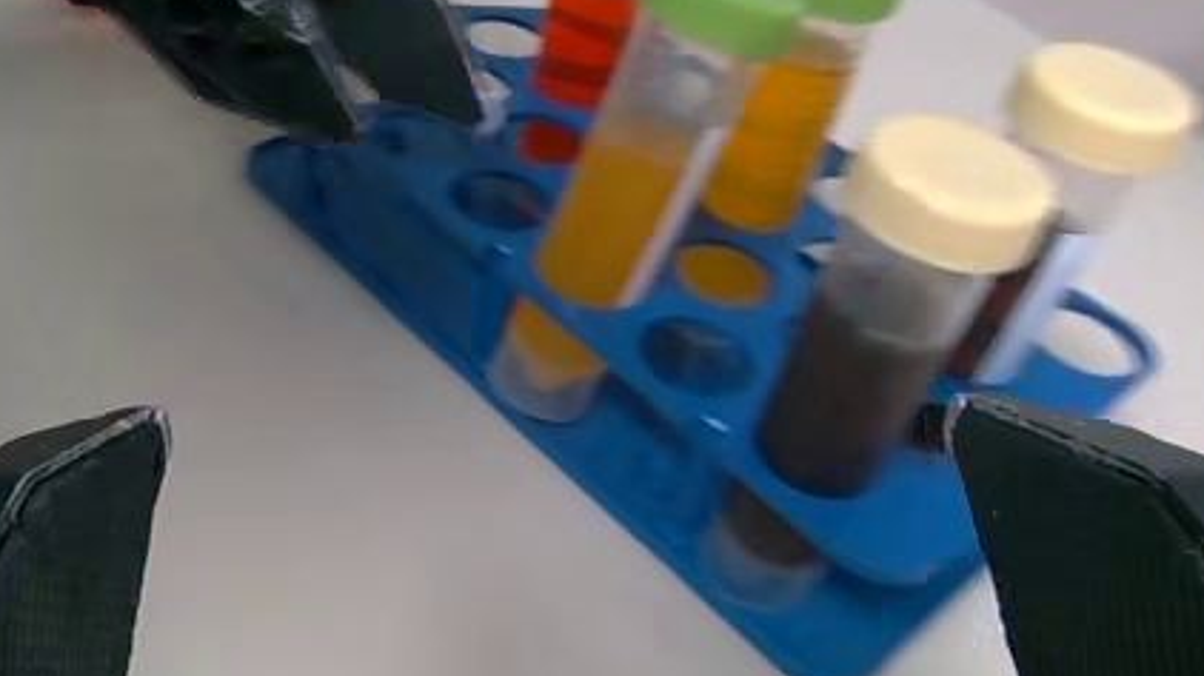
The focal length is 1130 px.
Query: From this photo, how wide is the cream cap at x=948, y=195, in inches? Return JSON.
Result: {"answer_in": 1.3}
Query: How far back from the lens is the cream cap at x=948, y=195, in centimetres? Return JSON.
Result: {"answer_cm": 19.7}
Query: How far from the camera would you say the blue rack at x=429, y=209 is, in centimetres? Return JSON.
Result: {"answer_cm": 28.7}
